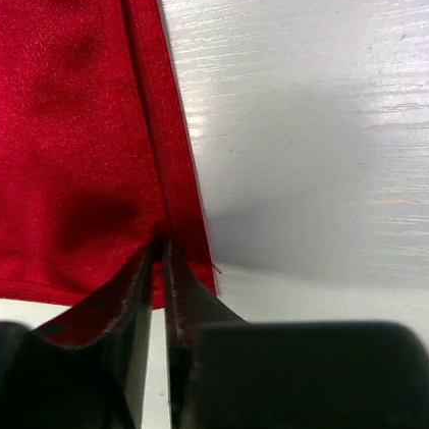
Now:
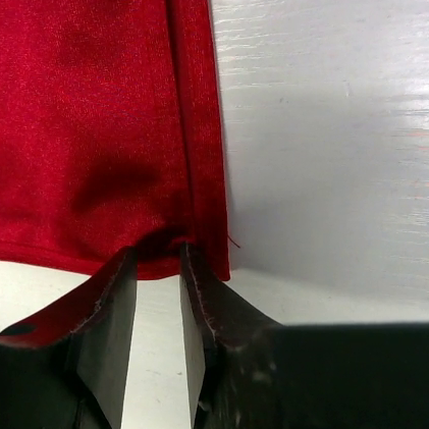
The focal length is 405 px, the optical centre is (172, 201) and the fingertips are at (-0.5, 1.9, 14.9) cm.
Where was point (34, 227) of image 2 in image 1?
[23, 264]
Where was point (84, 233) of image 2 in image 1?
[71, 268]
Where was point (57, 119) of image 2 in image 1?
[37, 162]
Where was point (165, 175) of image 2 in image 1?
[144, 209]
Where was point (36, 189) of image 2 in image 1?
[23, 227]
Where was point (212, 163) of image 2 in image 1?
[188, 189]
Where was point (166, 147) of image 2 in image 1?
[142, 182]
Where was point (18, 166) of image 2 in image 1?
[4, 207]
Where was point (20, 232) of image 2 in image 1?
[11, 269]
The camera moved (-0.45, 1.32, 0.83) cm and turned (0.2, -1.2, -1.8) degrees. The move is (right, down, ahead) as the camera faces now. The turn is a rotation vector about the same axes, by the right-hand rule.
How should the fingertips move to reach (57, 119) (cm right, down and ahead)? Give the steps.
In image 1: (37, 162)
Lens distortion: small
Corrected for the turn = (37, 162) rotated by (-0.2, 1.2, 1.8) degrees = (48, 160)
Parallax in y = 160 - 119 = 41 px
Pixels from centre = 160 - 201 = -41 px
Depth = (focal length * move down - pixels from centre * move ahead) / parallax = (405 * 1.32 - (-41) * 0.83) / 41 = (534.6 - (-34.03)) / 41 = 568.63 / 41 = 13.9 cm
Right of the camera = (x - centre x) * depth / focal length = (57 - 172) * 13.9 / 405 = -3.9 cm
Down from the camera = (y - centre y) * depth / focal length = (119 - 201) * 13.9 / 405 = -2.8 cm
Offset = (right, down, depth) - fingertips = (-3.9, -2.8, 13.9) - (-0.5, 1.9, 14.9) = (-3.4, -4.7, -1.0) cm
Between the fingers? no
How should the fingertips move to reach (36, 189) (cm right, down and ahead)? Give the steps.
In image 1: (23, 227)
Lens distortion: small
Corrected for the turn = (23, 227) rotated by (-0.2, 1.2, 1.8) degrees = (32, 224)
Parallax in y = 224 - 189 = 35 px
Pixels from centre = 224 - 201 = 23 px
Depth = (focal length * move down - pixels from centre * move ahead) / parallax = (405 * 1.32 - 23 * 0.83) / 35 = (534.6 - 19.09) / 35 = 515.51 / 35 = 14.7 cm
Right of the camera = (x - centre x) * depth / focal length = (36 - 172) * 14.7 / 405 = -4.9 cm
Down from the camera = (y - centre y) * depth / focal length = (189 - 201) * 14.7 / 405 = -0.4 cm
Offset = (right, down, depth) - fingertips = (-4.9, -0.4, 14.7) - (-0.5, 1.9, 14.9) = (-4.4, -2.3, -0.2) cm
Between the fingers? no
